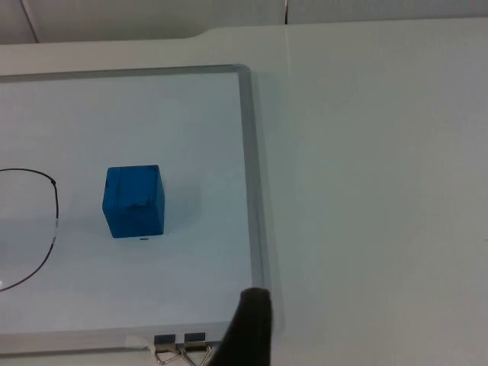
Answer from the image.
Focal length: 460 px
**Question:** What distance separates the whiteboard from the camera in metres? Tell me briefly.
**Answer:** Estimated at 0.419 m.

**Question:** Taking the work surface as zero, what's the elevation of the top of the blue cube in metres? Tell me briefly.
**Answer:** It reaches 0.056 m.

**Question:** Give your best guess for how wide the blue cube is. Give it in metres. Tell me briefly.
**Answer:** The blue cube: about 0.058 m.

